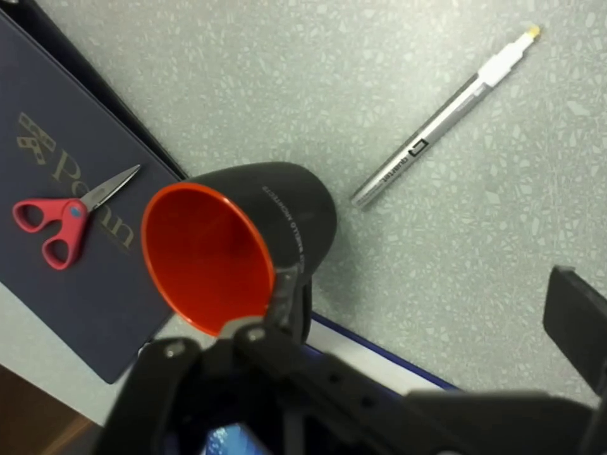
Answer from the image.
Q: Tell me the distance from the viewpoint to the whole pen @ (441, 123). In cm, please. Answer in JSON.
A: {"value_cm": 23.8}
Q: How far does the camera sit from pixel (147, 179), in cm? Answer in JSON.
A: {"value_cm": 35.5}
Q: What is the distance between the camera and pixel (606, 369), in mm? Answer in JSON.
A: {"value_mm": 122}
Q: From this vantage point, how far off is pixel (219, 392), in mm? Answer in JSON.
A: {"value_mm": 114}
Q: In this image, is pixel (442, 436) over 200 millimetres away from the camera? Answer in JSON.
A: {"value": false}
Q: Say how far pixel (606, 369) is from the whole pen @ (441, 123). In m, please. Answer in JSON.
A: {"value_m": 0.149}
